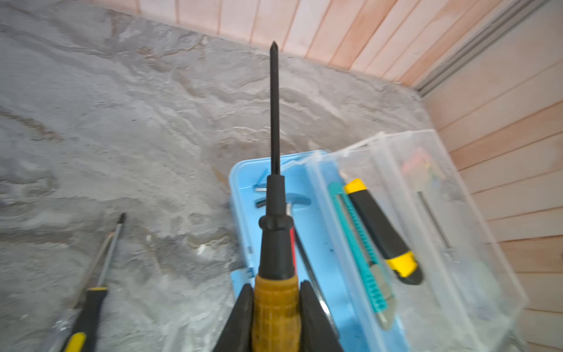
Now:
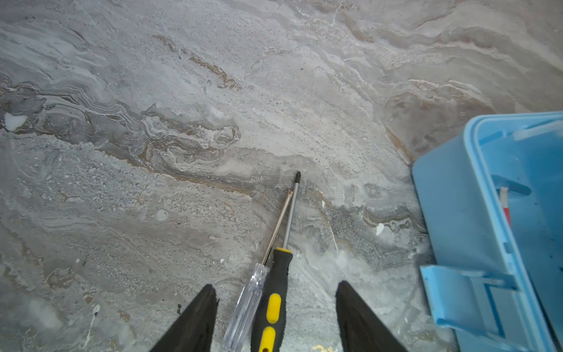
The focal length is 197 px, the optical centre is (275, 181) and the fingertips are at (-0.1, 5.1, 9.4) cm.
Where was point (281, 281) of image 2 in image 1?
[89, 319]
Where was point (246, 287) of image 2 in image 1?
[49, 336]
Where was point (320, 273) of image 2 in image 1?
[141, 300]
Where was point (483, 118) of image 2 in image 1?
[244, 162]
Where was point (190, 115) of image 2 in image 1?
out of view
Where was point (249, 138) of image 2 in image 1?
[69, 187]
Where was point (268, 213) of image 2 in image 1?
[87, 256]
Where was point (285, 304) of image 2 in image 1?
[96, 339]
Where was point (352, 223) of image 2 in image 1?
[176, 249]
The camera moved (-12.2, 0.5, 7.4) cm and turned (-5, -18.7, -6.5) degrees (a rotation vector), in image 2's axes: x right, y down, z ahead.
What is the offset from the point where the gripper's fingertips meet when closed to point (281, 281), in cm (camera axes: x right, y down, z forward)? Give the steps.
In image 1: (89, 319)
Lens distortion: small
With the camera's turn undone = (89, 319) rotated by (5, 18.7, 6.5) degrees = (180, 257)
Parallax in x = 180 - 281 = -101 px
Pixels from centre = 180 - 275 = -95 px
Depth = (focal length * move right - pixels from centre * move ahead) / parallax = (197 * (-12.2) - (-95) * 7.4) / (-101) = (-2403.4 - (-703)) / (-101) = -1700.4 / (-101) = 16.8 cm
Right of the camera ≈ 0.5 cm
Down from the camera ≈ 7.9 cm
Offset = (right, down, depth) - fingertips = (0.5, 7.9, 16.8) - (-0.1, 5.1, 9.4) = (0.6, 2.8, 7.4) cm
Between the fingers? no
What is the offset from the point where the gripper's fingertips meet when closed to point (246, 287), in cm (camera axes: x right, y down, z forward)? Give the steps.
In image 1: (49, 336)
Lens distortion: small
With the camera's turn undone = (49, 336) rotated by (5, 18.7, 6.5) degrees = (157, 262)
Parallax in x = 157 - 246 = -89 px
Pixels from centre = 157 - 275 = -118 px
Depth = (focal length * move right - pixels from centre * move ahead) / parallax = (197 * (-12.2) - (-118) * 7.4) / (-89) = (-2403.4 - (-873.2)) / (-89) = -1530.2 / (-89) = 17.2 cm
Right of the camera ≈ -2.5 cm
Down from the camera ≈ 8.6 cm
Offset = (right, down, depth) - fingertips = (-2.5, 8.6, 17.2) - (-0.1, 5.1, 9.4) = (-2.4, 3.5, 7.8) cm
Between the fingers? no
